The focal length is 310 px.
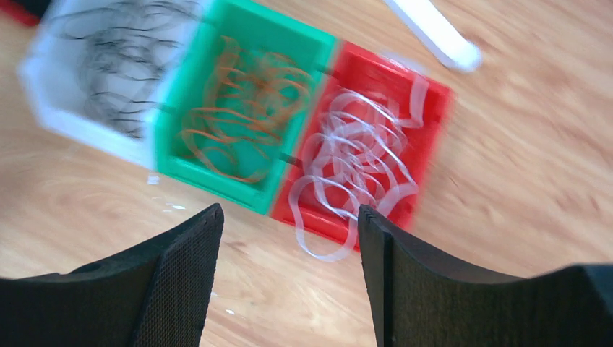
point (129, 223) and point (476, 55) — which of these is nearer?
point (129, 223)

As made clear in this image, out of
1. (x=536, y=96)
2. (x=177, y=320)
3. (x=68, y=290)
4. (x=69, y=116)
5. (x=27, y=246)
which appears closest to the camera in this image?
(x=68, y=290)

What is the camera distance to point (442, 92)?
0.292 metres

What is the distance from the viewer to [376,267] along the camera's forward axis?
0.110 m

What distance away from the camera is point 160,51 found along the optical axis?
0.345 metres

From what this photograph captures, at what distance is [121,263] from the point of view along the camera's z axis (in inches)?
3.03

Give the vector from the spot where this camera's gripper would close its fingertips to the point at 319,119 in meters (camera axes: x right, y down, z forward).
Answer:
(0.020, -0.067, 0.132)

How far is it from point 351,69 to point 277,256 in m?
0.212

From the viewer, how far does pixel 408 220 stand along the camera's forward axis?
11.03 inches

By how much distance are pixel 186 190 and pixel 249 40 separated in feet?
0.573

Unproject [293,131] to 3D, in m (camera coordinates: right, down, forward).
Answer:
(-0.009, -0.036, 0.276)

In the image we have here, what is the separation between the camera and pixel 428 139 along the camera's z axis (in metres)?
0.289

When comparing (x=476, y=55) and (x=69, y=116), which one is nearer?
(x=69, y=116)

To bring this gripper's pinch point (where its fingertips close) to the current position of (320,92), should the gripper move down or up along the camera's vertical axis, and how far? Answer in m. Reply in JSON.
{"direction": "up", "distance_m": 0.091}

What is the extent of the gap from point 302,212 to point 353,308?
0.435 feet

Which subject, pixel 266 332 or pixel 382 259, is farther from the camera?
pixel 266 332

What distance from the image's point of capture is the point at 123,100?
1.101 ft

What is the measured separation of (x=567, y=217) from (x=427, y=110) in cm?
24.0

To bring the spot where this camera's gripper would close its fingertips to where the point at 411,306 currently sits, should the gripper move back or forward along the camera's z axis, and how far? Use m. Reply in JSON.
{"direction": "back", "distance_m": 0.073}

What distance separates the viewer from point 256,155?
1.128 ft

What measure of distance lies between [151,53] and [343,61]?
0.216 metres

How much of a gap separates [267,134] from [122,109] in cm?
15.9

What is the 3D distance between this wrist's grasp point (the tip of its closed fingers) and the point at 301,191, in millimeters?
168

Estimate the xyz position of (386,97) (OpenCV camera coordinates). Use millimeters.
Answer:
(89, -79, 333)

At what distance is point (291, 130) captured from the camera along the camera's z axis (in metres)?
0.276

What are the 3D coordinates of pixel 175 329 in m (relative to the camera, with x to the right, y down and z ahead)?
(-0.038, 0.047, 0.091)

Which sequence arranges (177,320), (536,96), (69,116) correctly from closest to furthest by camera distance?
(177,320) → (69,116) → (536,96)
